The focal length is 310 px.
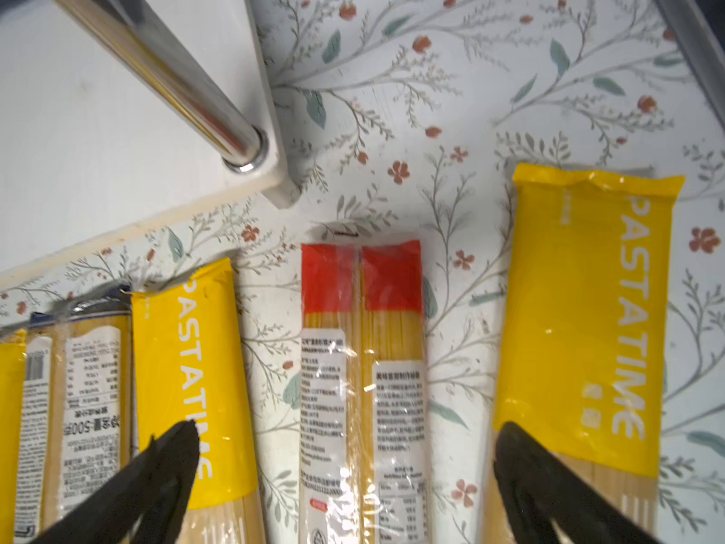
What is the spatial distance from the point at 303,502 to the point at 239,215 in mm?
199

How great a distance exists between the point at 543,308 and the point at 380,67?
212 mm

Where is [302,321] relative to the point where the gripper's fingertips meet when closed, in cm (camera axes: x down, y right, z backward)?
(-1.6, -3.7, -11.7)

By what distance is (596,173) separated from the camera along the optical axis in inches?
7.94

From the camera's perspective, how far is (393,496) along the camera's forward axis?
0.180m

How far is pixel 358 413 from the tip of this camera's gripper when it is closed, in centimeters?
9.9

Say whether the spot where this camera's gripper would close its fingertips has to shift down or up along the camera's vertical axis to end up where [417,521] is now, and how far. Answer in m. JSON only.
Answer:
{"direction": "down", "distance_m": 0.085}

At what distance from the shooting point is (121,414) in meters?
0.222

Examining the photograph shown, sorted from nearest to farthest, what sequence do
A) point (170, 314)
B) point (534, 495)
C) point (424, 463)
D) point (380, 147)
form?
point (534, 495) < point (424, 463) < point (170, 314) < point (380, 147)

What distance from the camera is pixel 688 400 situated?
193 mm

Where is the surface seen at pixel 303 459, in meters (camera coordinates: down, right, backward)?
(0.112, -0.039, -0.196)

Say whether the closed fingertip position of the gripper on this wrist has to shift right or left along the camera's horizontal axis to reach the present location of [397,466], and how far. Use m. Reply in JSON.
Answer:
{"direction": "right", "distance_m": 0.026}

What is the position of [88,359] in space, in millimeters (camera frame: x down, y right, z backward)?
(62, -209, -222)

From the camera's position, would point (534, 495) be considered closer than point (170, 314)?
Yes

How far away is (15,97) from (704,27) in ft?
1.664

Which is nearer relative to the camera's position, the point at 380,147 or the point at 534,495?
the point at 534,495

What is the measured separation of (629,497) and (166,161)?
31.4cm

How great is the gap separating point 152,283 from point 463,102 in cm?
28.9

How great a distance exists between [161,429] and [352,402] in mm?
134

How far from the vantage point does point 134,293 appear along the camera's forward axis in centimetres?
23.7

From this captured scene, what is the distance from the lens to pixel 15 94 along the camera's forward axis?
0.702 feet

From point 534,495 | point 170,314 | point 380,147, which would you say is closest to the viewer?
point 534,495

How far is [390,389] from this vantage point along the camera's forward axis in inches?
7.51

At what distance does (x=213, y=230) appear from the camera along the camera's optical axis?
25.0 centimetres

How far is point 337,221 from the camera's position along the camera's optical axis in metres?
0.238

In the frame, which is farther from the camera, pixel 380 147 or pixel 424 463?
pixel 380 147

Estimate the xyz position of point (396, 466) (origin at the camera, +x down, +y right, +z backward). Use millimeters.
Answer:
(107, 19, -183)
